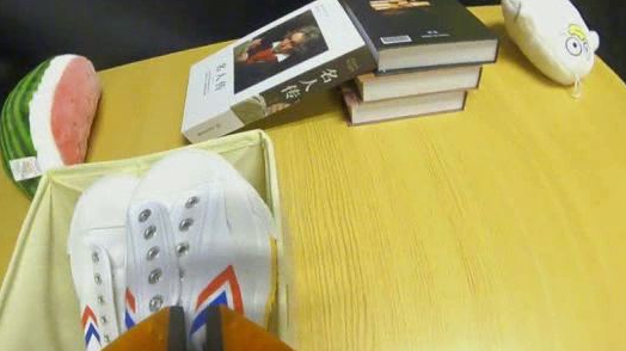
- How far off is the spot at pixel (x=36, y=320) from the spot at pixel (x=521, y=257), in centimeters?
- 44.6 centimeters.
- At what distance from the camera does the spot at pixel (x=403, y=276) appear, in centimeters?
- 37.7 centimeters.
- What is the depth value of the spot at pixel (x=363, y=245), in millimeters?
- 407 millimeters.
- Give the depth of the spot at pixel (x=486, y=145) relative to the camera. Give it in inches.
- 19.0 inches.
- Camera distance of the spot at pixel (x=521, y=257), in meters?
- 0.372 meters.
